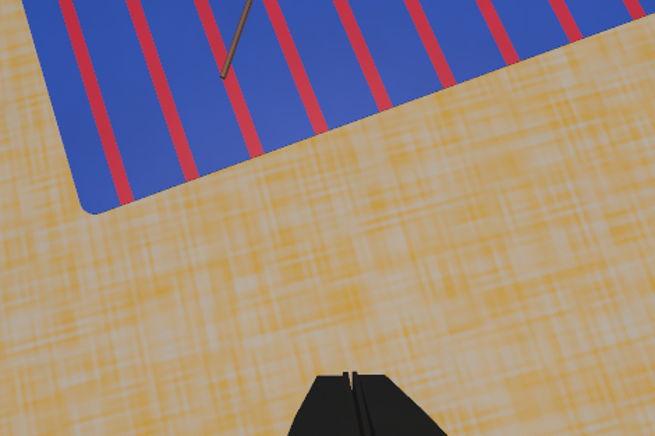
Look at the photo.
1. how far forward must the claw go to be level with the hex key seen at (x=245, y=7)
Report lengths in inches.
Close to 13.5 in.
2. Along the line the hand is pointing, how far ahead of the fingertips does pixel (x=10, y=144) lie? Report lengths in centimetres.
31.6 cm or so.
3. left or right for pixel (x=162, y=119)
The answer is left.
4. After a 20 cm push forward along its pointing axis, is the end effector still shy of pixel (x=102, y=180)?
Yes.
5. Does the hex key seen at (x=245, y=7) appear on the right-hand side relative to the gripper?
No.
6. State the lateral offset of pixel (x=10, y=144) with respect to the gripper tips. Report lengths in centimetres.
Close to 18.4 cm left.
